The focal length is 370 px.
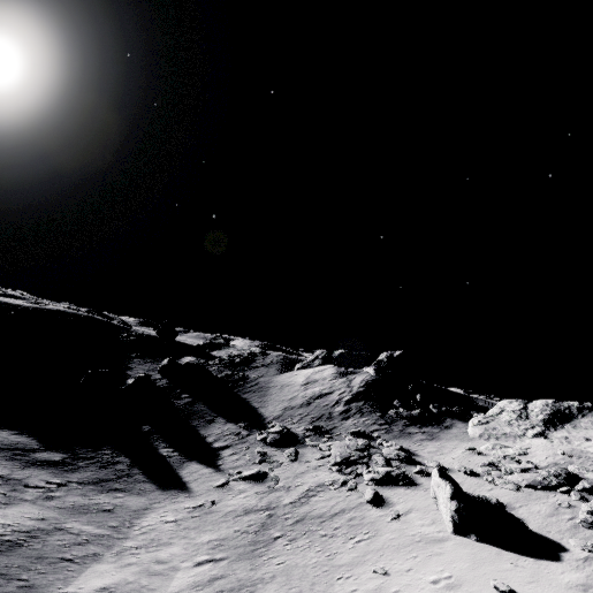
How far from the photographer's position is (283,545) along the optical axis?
56.7ft

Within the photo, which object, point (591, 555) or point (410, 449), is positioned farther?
point (410, 449)

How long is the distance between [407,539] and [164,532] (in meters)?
11.8

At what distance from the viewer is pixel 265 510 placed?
20.3 meters

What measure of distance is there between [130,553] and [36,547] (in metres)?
3.90

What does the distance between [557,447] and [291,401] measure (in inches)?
789

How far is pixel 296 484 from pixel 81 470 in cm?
1384

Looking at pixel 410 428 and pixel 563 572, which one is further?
pixel 410 428

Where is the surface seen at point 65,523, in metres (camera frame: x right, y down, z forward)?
(-11.42, 11.29, 17.49)

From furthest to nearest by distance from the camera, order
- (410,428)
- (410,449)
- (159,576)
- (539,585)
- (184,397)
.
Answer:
(184,397) → (410,428) → (410,449) → (159,576) → (539,585)

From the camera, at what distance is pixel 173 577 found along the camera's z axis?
15135mm

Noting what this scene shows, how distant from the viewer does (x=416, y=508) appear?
18974 mm

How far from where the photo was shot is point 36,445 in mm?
24962

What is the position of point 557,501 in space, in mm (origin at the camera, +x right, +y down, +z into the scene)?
(11791, 9461, 17657)

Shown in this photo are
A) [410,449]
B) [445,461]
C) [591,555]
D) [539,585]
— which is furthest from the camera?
[410,449]

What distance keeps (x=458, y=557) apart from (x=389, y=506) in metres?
4.89

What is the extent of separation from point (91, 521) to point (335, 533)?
12.4 m

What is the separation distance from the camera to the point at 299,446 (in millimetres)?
27921

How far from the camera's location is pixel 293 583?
14628mm

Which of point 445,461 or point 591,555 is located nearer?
point 591,555

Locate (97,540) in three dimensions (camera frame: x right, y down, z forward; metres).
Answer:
(-9.45, 11.66, 16.90)

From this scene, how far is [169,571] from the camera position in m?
15.4

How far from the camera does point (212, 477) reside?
24.2 m
